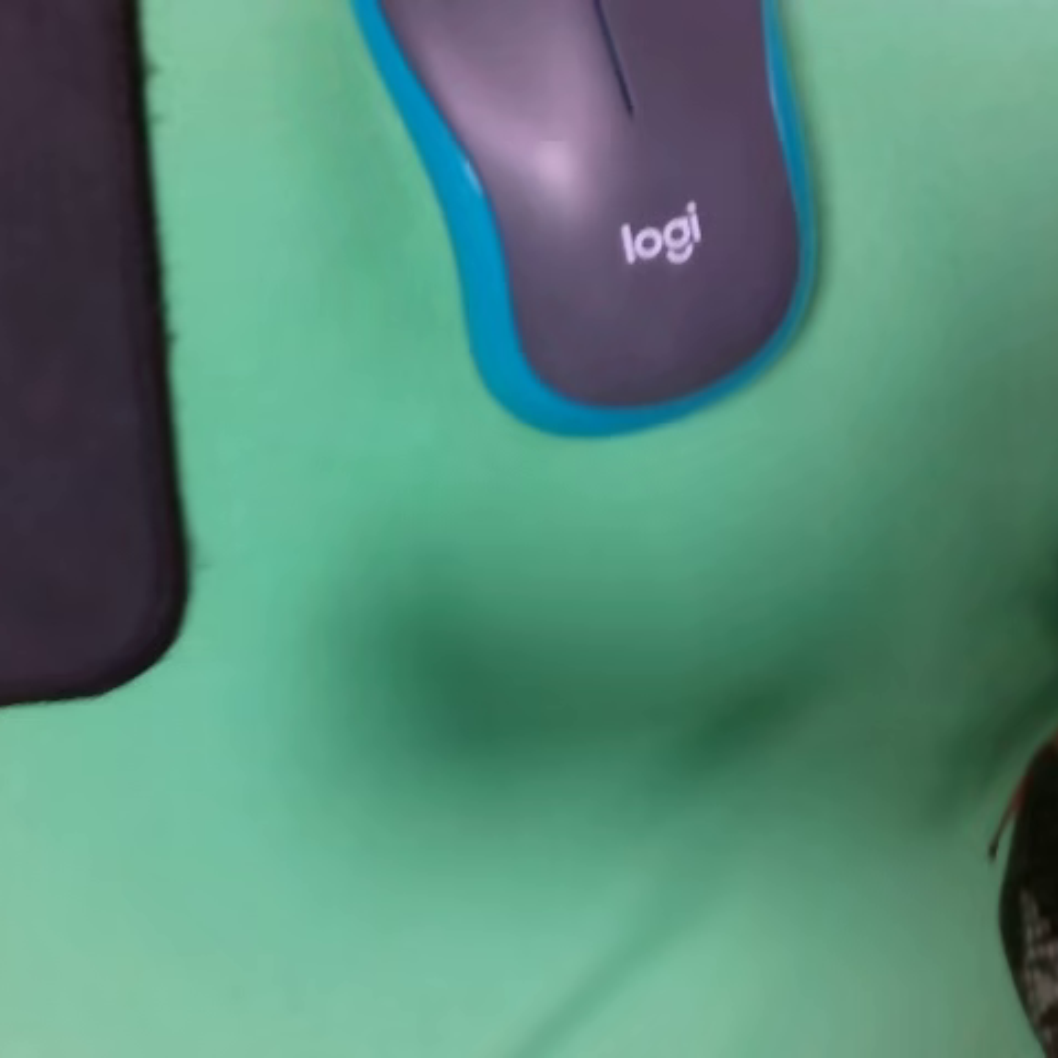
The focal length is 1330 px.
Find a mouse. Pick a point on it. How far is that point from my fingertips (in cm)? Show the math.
Where the fingertips would meet: at (448, 862), depth ≈ 12.4 cm
Mouse: at (611, 144), depth ≈ 17.4 cm
Ahead = object depth − fingertip depth = 17.4 − 12.4 = 5.0 cm
Right of the fingertips ≈ 2.2 cm
Down from the fingertips ≈ -8.1 cm
Total distance = √(ahead² + right² + down²) = √(5.0² + 2.2² + (-8.1)²) = 9.8 cm
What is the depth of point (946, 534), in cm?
23.2
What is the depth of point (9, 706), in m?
0.222
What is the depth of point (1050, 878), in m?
0.115
